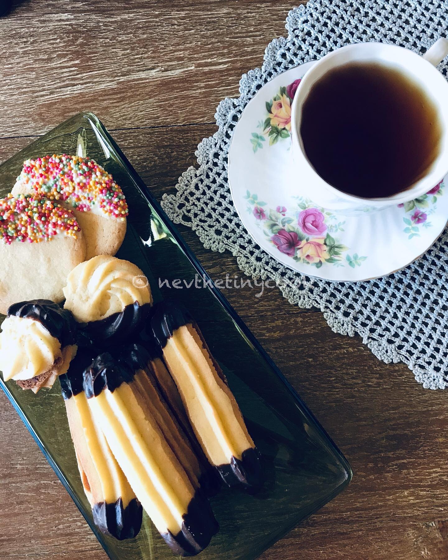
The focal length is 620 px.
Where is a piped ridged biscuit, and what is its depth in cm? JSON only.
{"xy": [149, 456], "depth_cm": 32.0}
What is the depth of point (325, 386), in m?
0.392
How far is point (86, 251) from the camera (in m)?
0.365
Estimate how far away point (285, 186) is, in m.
0.372
